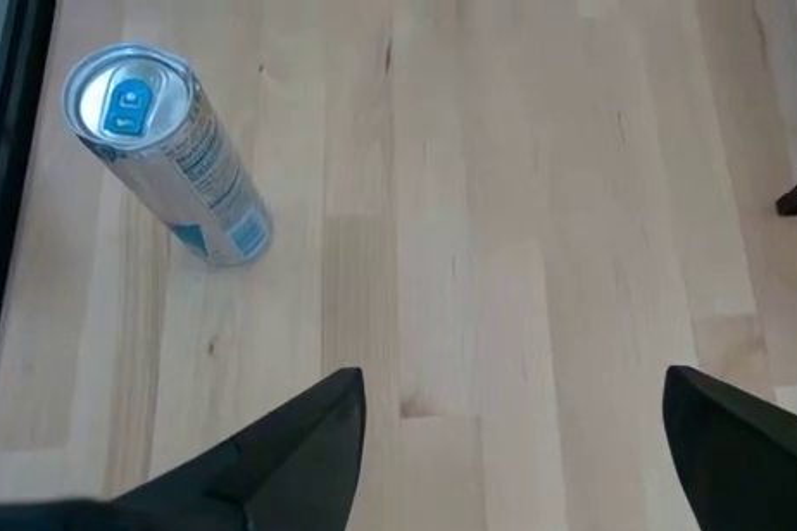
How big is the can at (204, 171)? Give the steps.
Physical size ≈ 13.2 cm
Edges: (88, 57), (270, 236)
Apparent size = √((270 - 88)² + (236 - 57)²) = 255 px
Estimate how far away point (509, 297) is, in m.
0.356
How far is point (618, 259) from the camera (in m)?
0.369
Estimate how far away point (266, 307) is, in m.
0.343
